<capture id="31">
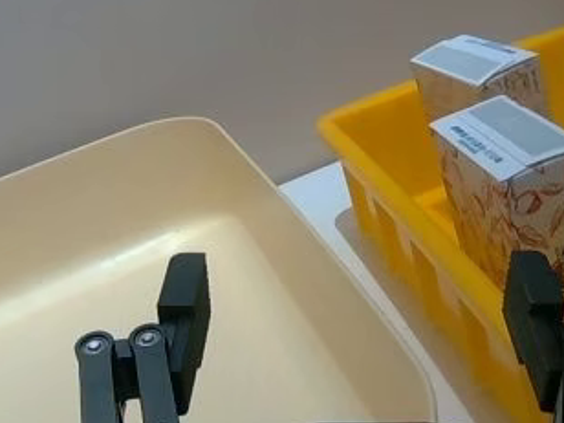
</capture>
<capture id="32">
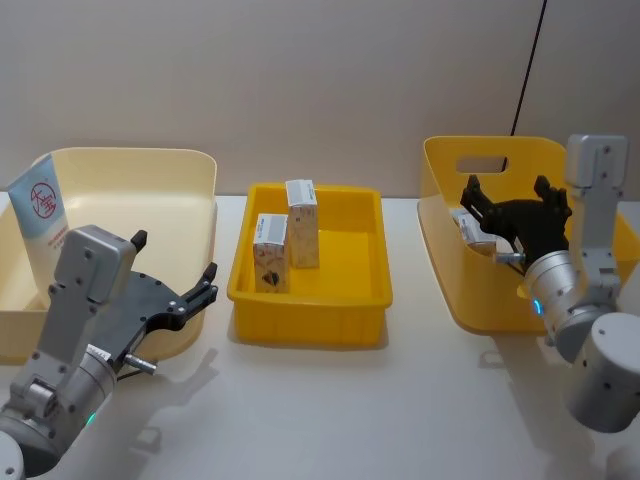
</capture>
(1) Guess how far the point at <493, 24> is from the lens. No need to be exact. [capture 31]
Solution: Roughly 522mm.
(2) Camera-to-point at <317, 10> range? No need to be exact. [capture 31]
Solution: Roughly 477mm.
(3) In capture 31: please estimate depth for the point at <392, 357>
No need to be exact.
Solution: Roughly 238mm.
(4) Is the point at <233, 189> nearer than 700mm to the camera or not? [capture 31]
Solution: Yep.
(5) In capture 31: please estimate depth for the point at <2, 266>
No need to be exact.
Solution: Roughly 463mm.
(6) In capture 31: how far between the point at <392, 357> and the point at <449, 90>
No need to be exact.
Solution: Roughly 154mm.
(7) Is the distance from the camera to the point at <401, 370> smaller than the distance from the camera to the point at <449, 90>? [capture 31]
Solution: Yep.
